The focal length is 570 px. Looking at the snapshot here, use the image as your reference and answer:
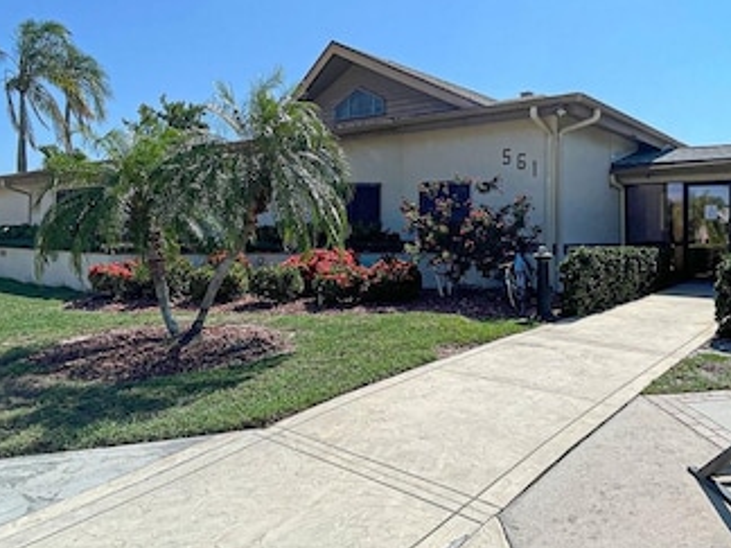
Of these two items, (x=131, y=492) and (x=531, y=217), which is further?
(x=531, y=217)

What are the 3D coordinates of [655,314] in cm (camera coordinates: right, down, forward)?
(510, 70, 957)

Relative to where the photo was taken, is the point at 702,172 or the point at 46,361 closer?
the point at 46,361

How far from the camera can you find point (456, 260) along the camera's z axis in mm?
11718

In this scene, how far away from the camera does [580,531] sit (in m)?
3.40

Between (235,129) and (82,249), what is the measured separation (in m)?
2.58

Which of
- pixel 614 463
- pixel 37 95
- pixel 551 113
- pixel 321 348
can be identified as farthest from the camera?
pixel 37 95

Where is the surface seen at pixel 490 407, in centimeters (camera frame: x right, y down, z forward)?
(124, 127, 551)

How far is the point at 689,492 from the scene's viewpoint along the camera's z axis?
147 inches

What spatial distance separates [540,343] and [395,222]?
7.54 m

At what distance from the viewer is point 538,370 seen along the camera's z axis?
6.60 metres

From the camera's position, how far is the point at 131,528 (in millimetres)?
3759

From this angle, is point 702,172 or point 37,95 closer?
point 702,172

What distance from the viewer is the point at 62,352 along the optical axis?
28.9 feet

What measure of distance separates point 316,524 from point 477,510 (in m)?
1.01

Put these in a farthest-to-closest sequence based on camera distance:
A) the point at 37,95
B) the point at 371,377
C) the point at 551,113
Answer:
the point at 37,95 → the point at 551,113 → the point at 371,377

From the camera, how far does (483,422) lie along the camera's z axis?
16.9 feet

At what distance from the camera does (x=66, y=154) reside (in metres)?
8.65

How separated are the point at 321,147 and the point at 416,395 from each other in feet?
12.9

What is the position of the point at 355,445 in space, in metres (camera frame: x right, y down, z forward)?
(-0.05, 1.40, 4.85)

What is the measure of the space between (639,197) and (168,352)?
456 inches

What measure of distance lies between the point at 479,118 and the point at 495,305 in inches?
169

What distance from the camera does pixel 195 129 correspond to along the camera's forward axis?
833 cm
